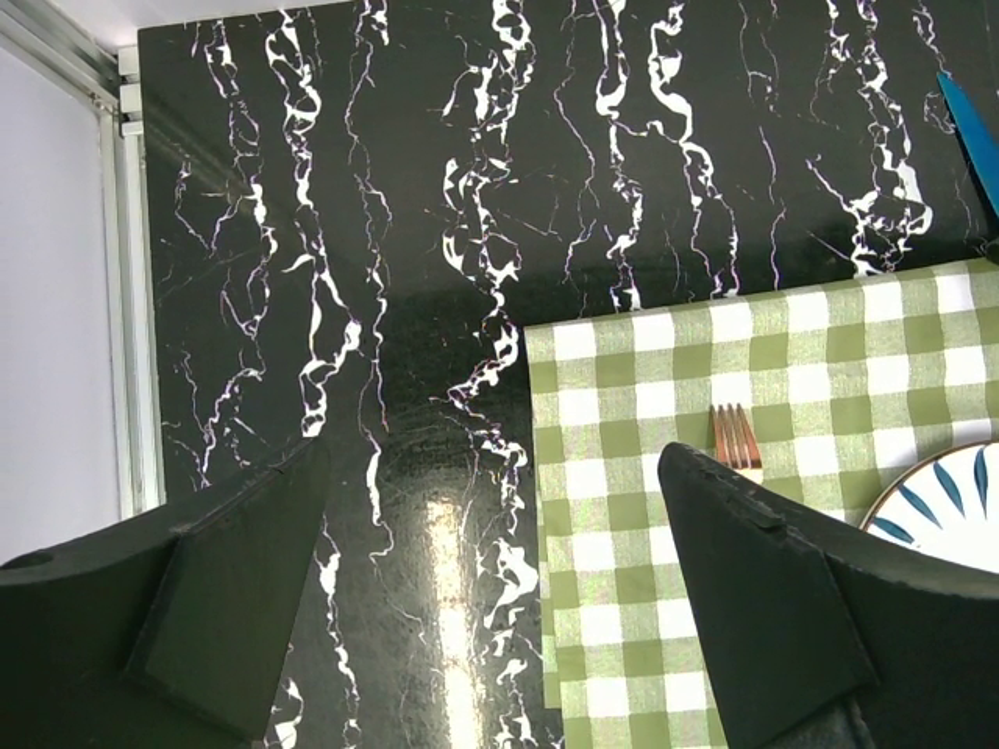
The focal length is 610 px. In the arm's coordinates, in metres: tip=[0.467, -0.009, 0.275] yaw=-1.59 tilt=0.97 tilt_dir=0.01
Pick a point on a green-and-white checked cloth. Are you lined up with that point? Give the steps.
Green-and-white checked cloth: at (862, 378)
Going straight down, the gripper lands at: (514, 451)
Offset right in the picture ≈ 0.226 m
Offset up in the picture ≈ 0.050 m
Picture right, in the arm's axes = (cos(yaw), sin(yaw)) = (cos(-1.59), sin(-1.59)) = (-0.019, -1.000)
Picture up, in the arm's axes = (-sin(yaw), cos(yaw)) = (1.000, -0.019)
Move = offset right * picture right + offset up * picture up = 0.226 * (-0.019, -1.000) + 0.050 * (1.000, -0.019) = (0.046, -0.227) m
Goal = tip + move = (0.467, -0.009) + (0.046, -0.227) = (0.513, -0.236) m
Distance to move = sqrt(0.046^2 + (-0.227)^2) = 0.232 m
Lined up (within 0.02 m)? 0.232 >= 0.02, so no
